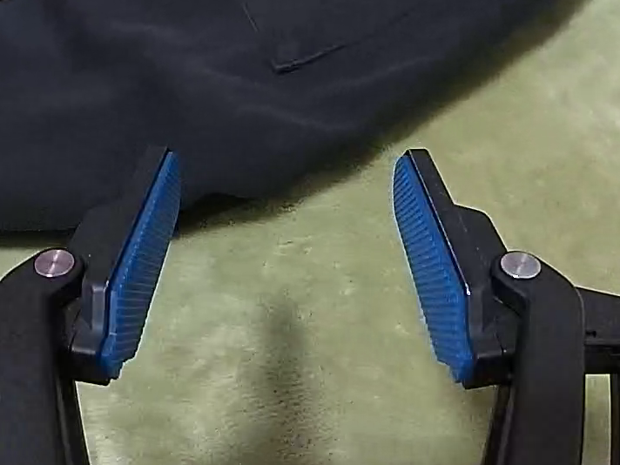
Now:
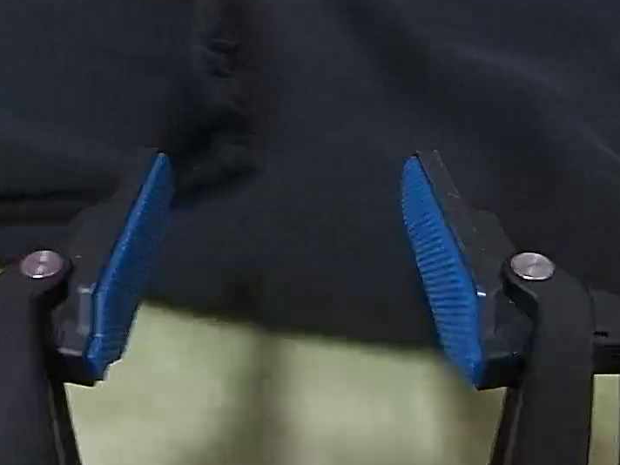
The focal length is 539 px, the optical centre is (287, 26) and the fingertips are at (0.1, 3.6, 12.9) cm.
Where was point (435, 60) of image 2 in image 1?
[111, 48]
